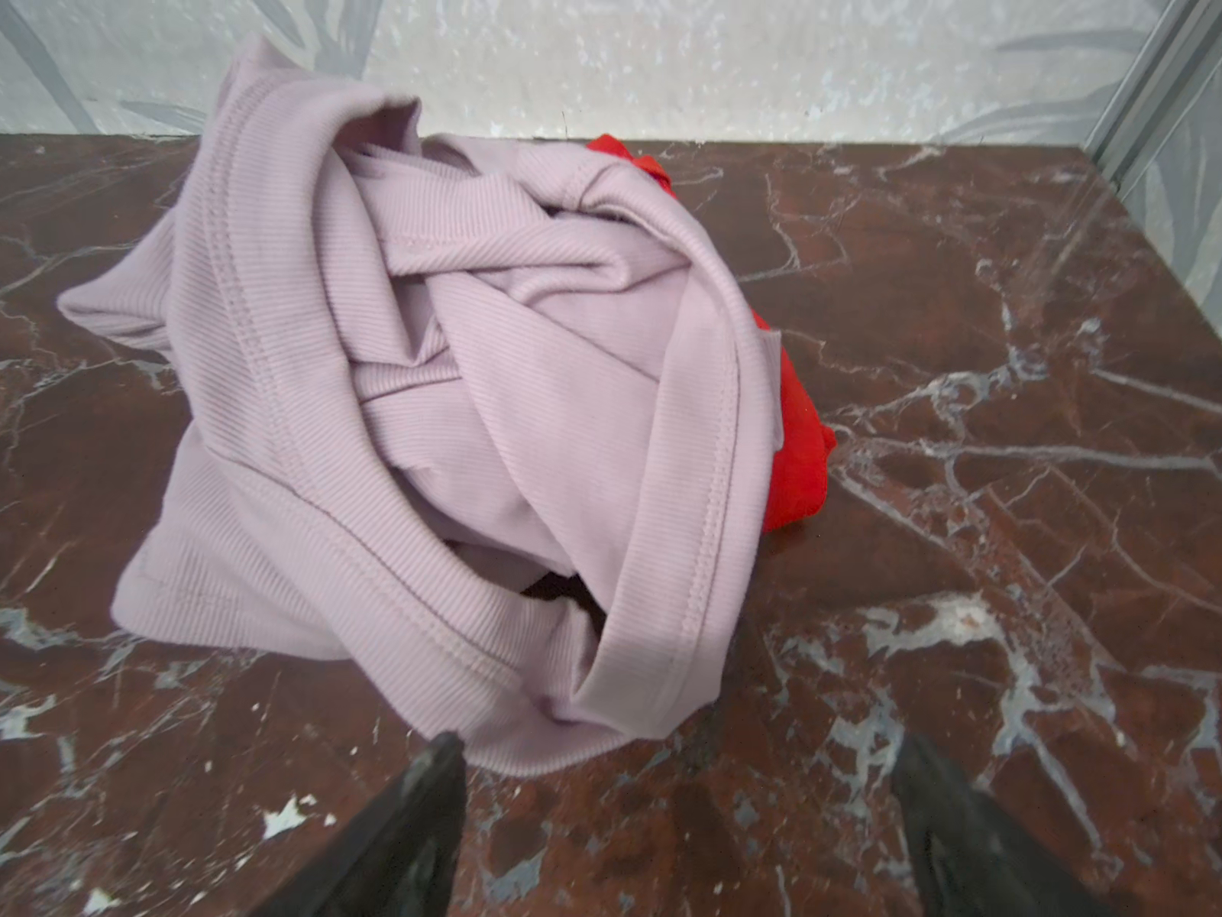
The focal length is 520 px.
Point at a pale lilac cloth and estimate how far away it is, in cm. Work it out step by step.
Pixel: (450, 398)
Opposite edges: (87, 282), (757, 541)
Size in the image = √((757 - 87)² + (541 - 282)²) = 718 px
True size ≈ 20.3 cm
Depth = focal length · true size / size in the image = 520 · 20.3 / 718 = 14.7 cm
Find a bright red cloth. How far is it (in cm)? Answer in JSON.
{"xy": [796, 444], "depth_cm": 19.5}
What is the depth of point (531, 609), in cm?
15.4
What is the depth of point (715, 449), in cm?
14.9
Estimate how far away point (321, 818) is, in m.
0.161
